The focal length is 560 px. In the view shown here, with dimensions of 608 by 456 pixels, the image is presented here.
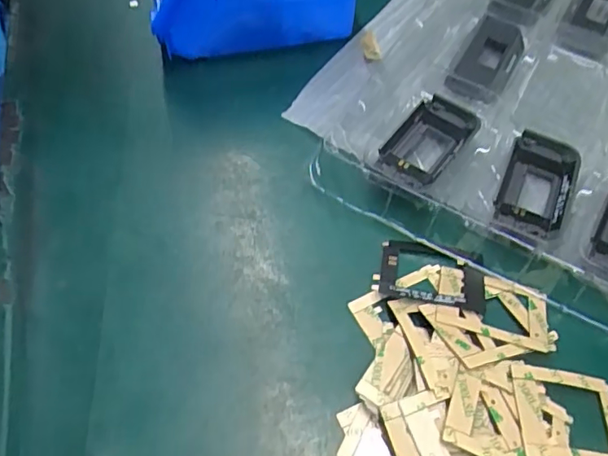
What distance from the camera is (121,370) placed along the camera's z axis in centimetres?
26.2

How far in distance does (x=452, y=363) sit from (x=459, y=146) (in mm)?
132

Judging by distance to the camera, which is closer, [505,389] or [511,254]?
[505,389]

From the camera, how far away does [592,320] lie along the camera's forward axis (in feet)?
0.895

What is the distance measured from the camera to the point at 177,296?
285mm

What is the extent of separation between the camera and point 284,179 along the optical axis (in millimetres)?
324

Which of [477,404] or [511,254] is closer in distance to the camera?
[477,404]

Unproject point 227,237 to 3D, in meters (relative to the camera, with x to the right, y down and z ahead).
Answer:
(-0.042, 0.005, 0.305)

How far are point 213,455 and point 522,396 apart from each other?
0.136 meters

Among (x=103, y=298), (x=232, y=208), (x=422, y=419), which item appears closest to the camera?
(x=422, y=419)

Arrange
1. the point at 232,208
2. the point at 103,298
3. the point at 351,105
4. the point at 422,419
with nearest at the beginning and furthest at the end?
the point at 422,419 < the point at 103,298 < the point at 232,208 < the point at 351,105

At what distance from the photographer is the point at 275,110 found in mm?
354

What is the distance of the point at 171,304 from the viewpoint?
0.925 feet

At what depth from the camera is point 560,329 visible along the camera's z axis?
0.268 meters

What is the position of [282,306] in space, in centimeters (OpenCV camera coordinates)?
(-1.1, 4.0, 28.1)

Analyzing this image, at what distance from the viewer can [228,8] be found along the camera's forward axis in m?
0.353

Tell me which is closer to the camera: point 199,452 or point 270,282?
point 199,452

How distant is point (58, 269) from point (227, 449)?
5.25 inches

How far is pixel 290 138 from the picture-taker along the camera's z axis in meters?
0.341

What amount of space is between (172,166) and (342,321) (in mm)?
141

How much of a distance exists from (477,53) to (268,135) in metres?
0.152

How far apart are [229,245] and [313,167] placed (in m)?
0.067

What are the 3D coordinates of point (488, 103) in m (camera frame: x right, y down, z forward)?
(0.114, -0.077, 0.346)
